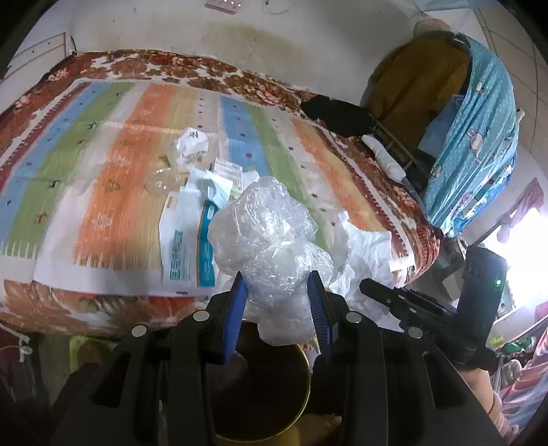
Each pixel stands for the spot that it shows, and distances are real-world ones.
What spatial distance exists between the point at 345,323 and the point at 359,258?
0.494 ft

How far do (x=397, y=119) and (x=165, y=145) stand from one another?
135.3 centimetres

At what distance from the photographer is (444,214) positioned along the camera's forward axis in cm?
104.5

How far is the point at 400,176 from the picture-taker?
1031 mm

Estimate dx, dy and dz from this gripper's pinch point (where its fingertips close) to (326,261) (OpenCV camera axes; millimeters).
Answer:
(35, -10, 14)

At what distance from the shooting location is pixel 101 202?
11.14 inches

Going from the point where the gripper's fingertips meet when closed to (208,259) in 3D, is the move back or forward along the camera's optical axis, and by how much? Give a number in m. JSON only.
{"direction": "forward", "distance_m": 0.183}

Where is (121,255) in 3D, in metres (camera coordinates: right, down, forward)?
(-0.239, 0.044, 0.258)

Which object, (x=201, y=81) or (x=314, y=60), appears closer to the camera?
(x=201, y=81)

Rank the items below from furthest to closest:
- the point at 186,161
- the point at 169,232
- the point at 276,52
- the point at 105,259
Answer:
the point at 276,52 → the point at 186,161 → the point at 169,232 → the point at 105,259

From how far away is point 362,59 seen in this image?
1.03 metres

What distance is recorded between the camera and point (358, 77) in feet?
3.80

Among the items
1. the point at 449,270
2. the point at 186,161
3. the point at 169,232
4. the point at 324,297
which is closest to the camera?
the point at 324,297

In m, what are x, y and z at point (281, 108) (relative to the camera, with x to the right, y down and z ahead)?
(0.021, -0.620, 0.986)

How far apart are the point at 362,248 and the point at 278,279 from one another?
4.98 inches

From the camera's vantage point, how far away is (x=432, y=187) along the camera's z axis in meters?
0.91

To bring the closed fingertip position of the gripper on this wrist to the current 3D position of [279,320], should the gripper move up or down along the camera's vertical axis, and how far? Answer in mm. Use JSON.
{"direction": "down", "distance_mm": 28}

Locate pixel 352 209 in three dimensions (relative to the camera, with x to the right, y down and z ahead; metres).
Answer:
(0.245, -0.057, 0.654)

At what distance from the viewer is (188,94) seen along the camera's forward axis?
0.67 meters

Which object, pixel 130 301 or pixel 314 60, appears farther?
pixel 314 60

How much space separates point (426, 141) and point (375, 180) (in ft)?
1.58

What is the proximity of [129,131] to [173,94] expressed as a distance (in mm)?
328

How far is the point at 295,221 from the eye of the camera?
0.14 m

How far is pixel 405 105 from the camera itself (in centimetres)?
100.1

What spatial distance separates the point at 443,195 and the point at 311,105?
3.160ft

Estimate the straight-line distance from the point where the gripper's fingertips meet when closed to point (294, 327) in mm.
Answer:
36

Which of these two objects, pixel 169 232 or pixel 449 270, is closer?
pixel 169 232
